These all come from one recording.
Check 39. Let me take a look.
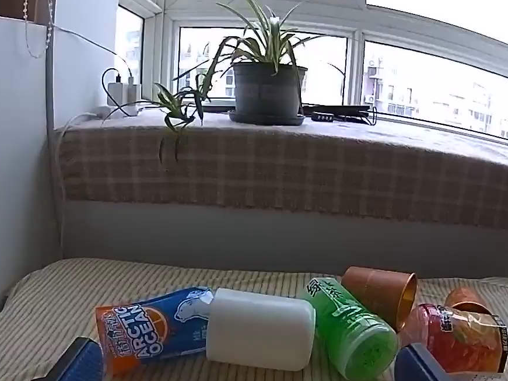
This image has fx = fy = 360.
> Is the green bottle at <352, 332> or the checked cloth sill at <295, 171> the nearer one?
The green bottle sits closer.
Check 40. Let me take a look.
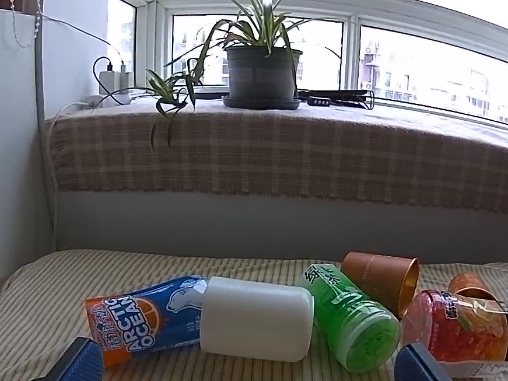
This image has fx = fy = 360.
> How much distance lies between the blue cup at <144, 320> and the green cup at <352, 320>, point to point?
Around 17.9 cm.
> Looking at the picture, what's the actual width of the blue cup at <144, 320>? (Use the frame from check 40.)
I'd say 5.8 cm.
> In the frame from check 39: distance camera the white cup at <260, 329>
That's 31.2 cm.
